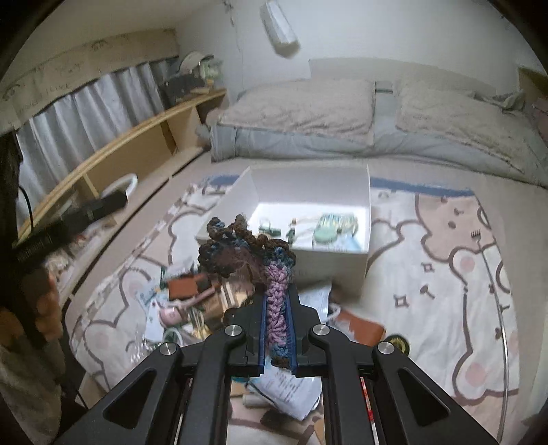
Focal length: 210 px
How far is the surface at [148, 283] from me, looking through this camera?
Options: 43.9 centimeters | 26.6 centimeters
43.9 centimeters
How far does the camera sit from the surface at [244, 125]?
Options: 28.3 centimeters | 48.5 centimeters | 83.1 centimeters | 142.3 centimeters
83.1 centimeters
Work out whether the surface at [379, 223] or the surface at [437, 176] is the more distant one.
Options: the surface at [437, 176] | the surface at [379, 223]
the surface at [437, 176]
How far is the surface at [348, 171] from me, looking through this camera?
Options: 80.1 centimeters | 45.3 centimeters
45.3 centimeters
Is the surface at [347, 193] nearer than 90 centimeters to the camera or not?
Options: No | Yes
Yes
How distant is the surface at [437, 176] from the surface at [244, 125]?
Options: 42.8 centimeters | 80.5 centimeters
80.5 centimeters
